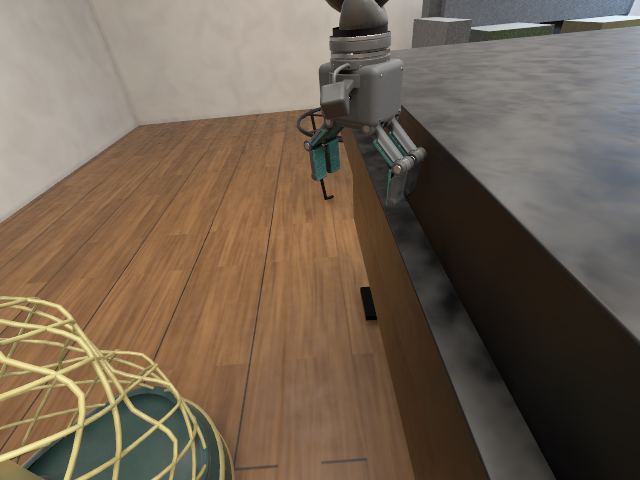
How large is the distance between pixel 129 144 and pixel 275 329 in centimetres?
353.9

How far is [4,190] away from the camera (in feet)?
8.159

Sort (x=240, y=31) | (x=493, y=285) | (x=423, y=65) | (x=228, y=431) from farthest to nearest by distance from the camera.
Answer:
(x=240, y=31)
(x=228, y=431)
(x=423, y=65)
(x=493, y=285)

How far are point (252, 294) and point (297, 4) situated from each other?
3.752 meters

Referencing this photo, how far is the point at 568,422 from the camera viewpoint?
0.177m

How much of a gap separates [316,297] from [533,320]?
4.490 ft

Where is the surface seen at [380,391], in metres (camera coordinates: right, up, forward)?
(0.222, -0.556, 1.144)

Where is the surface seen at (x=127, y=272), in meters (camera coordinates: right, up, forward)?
(-1.121, -0.189, 1.816)

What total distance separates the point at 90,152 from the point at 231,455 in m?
3.734

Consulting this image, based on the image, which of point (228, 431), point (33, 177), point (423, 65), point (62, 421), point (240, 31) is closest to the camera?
point (423, 65)

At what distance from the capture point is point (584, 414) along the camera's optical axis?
16.5 cm

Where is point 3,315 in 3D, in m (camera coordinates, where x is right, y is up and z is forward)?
(-1.640, -0.391, 1.616)

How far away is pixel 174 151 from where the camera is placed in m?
3.443

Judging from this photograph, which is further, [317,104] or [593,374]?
[317,104]

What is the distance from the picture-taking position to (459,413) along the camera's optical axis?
0.233 meters

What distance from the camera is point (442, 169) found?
1.067 feet

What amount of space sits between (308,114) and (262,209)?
2.748 ft

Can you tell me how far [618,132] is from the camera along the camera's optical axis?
311 mm

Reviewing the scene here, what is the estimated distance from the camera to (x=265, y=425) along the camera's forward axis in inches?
42.58

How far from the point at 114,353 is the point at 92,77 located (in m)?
4.121

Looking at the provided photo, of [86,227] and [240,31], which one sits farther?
[240,31]

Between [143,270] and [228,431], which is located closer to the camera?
[228,431]

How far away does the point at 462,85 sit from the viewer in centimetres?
52.1
